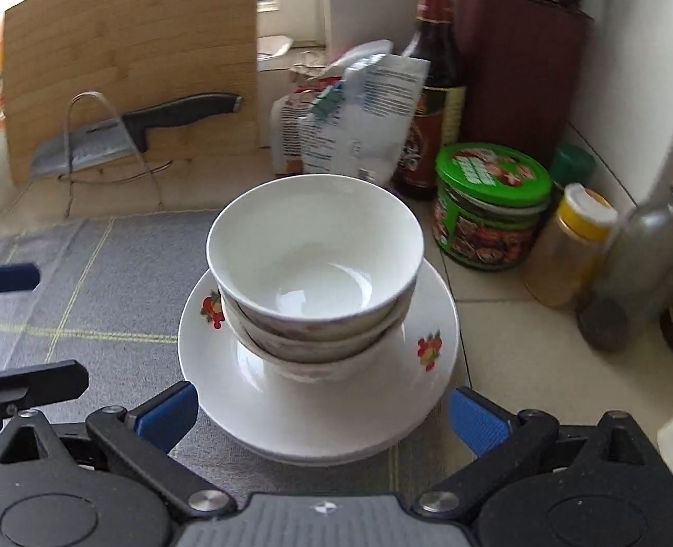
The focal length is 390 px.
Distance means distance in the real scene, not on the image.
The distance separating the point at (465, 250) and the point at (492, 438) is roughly 23.9 cm.
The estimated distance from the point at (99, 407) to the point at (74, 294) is 13.5 cm.
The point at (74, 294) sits 31.7 cm from the camera.
